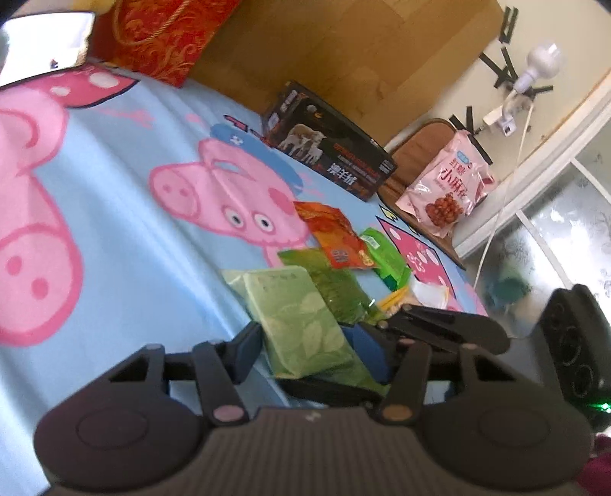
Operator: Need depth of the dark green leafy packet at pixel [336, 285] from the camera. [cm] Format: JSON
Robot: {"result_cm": 22}
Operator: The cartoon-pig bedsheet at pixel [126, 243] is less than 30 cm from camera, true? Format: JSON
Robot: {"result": true}
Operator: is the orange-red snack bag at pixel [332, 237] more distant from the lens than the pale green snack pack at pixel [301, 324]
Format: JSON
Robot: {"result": true}
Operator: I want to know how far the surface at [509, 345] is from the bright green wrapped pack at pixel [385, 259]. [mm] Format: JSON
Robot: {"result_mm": 173}
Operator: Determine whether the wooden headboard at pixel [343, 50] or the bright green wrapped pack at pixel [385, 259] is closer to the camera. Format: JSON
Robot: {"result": "bright green wrapped pack"}
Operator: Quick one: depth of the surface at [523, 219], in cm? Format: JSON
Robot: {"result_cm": 66}
